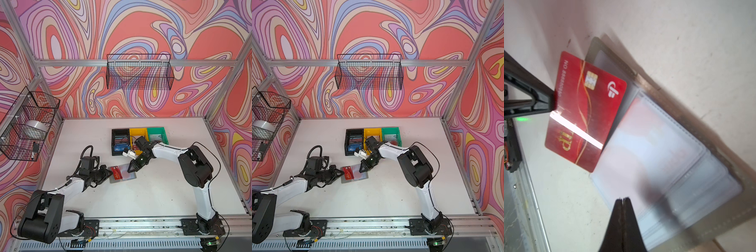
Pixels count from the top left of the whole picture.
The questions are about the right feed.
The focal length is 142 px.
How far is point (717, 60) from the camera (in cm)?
7.6
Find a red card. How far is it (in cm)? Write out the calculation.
Position in the image: (585, 113)
Opposite edges: (561, 156), (595, 66)
Span in pixels = sqrt((595 - 561)**2 + (156 - 66)**2) = 96 px
Actual span ~ 8.7 cm
Depth = focal length * actual span / span in pixels = 142 * 8.7 / 96 = 12.9 cm
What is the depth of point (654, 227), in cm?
10.0
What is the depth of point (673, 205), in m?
0.091
